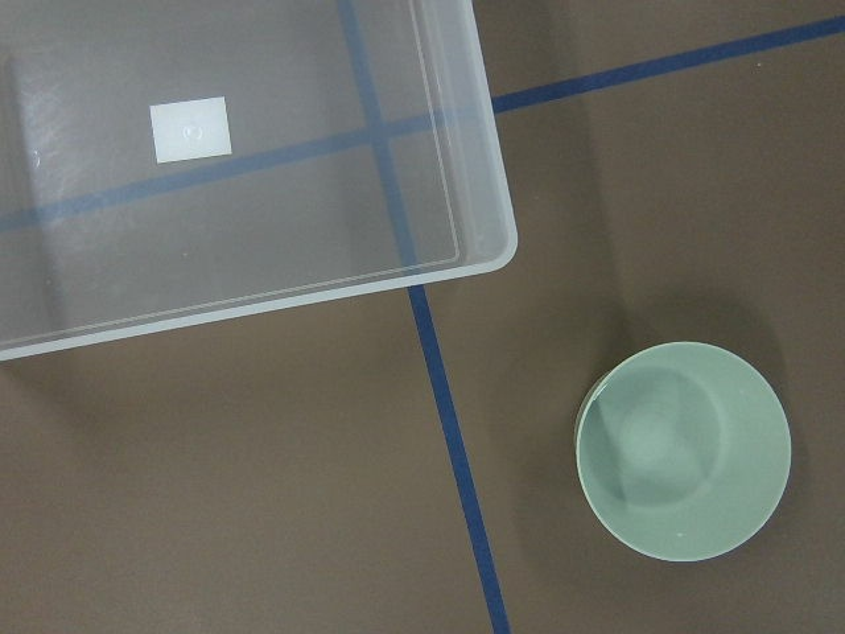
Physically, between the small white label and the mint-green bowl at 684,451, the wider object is the mint-green bowl.
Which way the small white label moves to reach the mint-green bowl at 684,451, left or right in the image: right.
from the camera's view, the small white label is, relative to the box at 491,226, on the left.
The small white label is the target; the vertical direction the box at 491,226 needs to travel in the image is up.
